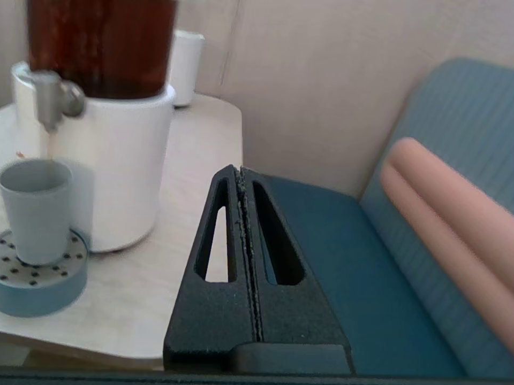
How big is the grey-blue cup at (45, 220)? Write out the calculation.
Physical size ≈ 12.7 cm
Endpoints: (30, 159), (55, 261)
Size in pixels = √((55 − 30)² + (261 − 159)²) = 105 px
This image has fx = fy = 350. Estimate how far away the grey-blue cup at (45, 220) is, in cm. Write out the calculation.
Distance from the camera = focal length × physical size ÷ size in pixels = 350 × 12.7 ÷ 105 = 42.3 cm
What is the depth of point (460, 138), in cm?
103.1
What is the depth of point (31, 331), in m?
0.39
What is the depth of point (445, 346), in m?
0.90
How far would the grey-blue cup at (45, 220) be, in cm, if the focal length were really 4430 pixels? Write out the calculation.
Distance from the camera = focal length × physical size ÷ size in pixels = 4430 × 12.7 ÷ 105 = 535.8 cm
